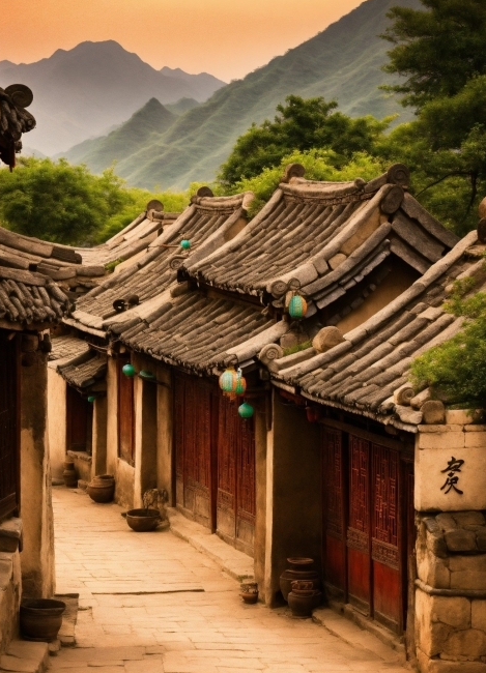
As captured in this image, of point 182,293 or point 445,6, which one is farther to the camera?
point 445,6

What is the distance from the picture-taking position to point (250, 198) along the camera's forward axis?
2205 cm

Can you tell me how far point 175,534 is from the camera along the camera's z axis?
1985 cm

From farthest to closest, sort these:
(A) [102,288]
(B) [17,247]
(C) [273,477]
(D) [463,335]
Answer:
(A) [102,288] → (C) [273,477] → (B) [17,247] → (D) [463,335]

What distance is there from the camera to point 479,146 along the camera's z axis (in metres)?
22.9

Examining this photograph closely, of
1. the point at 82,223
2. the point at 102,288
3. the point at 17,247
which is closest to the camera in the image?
the point at 17,247

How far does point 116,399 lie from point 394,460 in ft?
40.1

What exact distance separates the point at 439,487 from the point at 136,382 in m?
12.1

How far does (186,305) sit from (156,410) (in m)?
2.62

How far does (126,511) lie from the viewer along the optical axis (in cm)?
2203

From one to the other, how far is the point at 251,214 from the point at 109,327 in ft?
11.6

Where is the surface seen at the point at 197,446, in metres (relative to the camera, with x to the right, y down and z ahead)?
(-0.80, 1.93, 19.76)

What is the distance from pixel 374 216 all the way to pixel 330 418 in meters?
3.13

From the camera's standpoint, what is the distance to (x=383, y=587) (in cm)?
1299

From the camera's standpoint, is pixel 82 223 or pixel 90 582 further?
pixel 82 223

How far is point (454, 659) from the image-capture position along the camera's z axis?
35.2ft

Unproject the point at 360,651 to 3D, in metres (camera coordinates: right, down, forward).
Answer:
(1.31, 3.54, 12.66)

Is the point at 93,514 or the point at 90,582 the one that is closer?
the point at 90,582

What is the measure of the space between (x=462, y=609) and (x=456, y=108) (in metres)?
15.8

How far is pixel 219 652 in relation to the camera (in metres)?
12.6

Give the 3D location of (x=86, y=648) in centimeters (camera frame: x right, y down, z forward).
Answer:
(-174, 348, 1259)

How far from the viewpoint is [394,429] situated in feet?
37.5

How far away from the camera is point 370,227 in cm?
1578
